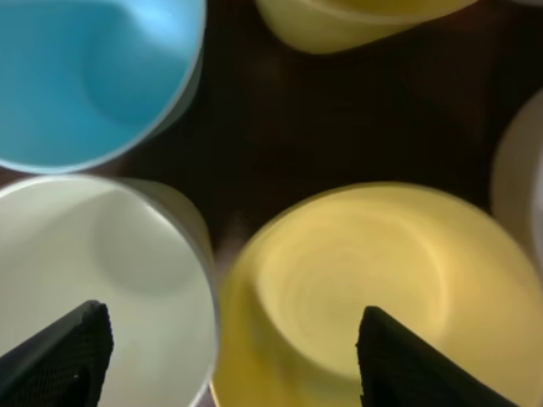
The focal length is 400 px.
Do we move right or left to line up with the yellow cup at (381,296)?
Right.
Would a 10 cm advance of the TCP along its approach vector fall short of the yellow cup at (381,296)? (yes/no)
No.
How far must the arm move sideways so the gripper is aligned with the cream cup at (73,292)?
Left by 6.3 cm.
Approach-axis distance from fingertips to the cream cup at (73,292), please.
5.7 cm.
